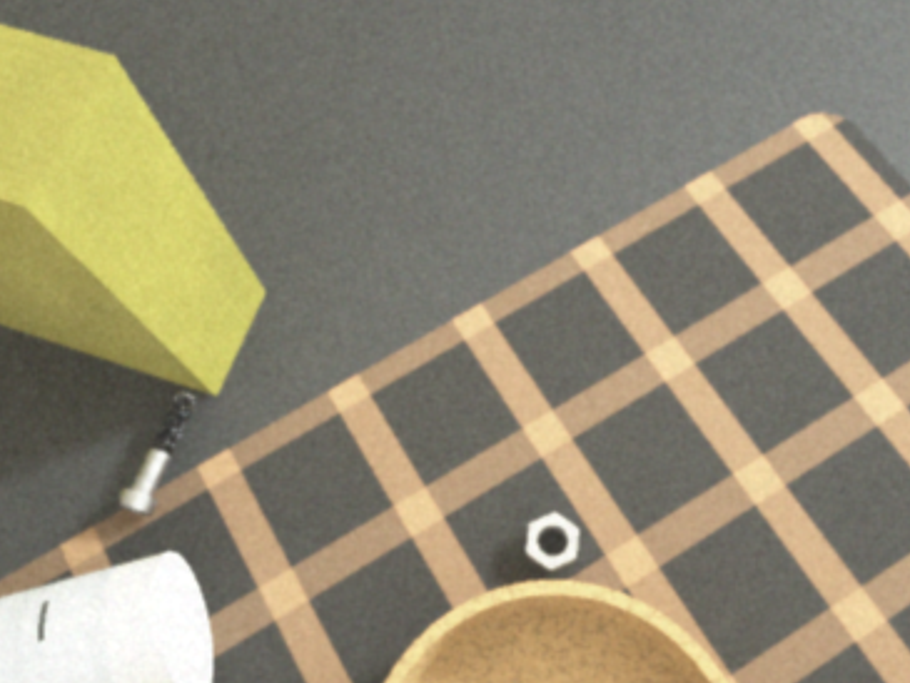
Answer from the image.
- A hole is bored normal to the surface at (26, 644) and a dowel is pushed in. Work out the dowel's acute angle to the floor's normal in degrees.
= 8
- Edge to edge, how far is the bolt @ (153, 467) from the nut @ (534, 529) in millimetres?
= 126
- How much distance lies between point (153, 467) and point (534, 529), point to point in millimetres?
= 132
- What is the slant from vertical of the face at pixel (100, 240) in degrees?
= 0
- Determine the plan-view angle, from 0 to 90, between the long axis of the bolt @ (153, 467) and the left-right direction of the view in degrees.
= 70
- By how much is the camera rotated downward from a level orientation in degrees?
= 67
